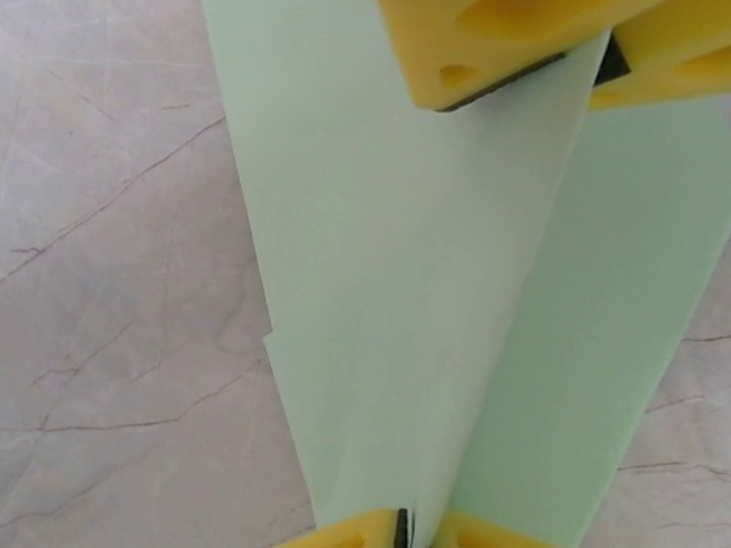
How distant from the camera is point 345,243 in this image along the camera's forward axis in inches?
5.10

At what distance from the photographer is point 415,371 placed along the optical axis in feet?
0.39

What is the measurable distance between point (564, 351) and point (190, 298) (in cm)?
7.9

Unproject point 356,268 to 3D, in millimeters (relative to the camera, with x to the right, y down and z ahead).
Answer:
(-2, -1, 128)

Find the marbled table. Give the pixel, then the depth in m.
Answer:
(55, 245), 0.144 m

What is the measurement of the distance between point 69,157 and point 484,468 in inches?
4.60

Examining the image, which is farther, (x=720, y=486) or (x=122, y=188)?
(x=122, y=188)

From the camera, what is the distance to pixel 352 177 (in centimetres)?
13.3

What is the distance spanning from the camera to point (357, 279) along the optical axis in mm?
127

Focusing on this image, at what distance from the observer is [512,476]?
0.11 m

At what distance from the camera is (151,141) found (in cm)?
14.6

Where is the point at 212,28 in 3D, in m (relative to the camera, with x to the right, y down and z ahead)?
(-0.036, -0.057, 0.150)

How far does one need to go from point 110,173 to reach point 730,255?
5.32 inches

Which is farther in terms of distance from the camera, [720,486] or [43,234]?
[43,234]

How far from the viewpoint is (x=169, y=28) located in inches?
5.97

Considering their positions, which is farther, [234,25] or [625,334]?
[234,25]

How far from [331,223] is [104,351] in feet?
0.19

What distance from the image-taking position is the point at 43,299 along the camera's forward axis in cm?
14.1
